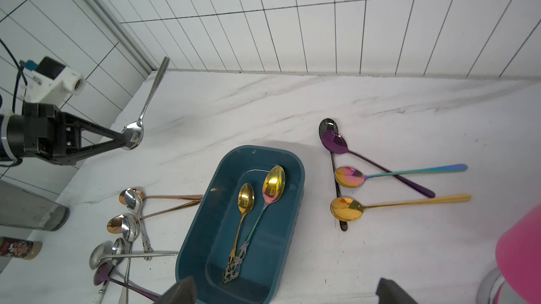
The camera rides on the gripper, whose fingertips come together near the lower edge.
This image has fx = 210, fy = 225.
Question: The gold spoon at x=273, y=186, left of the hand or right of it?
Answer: left

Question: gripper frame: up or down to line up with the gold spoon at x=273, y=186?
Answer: down

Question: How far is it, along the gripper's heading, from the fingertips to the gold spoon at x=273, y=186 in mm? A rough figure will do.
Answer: 263

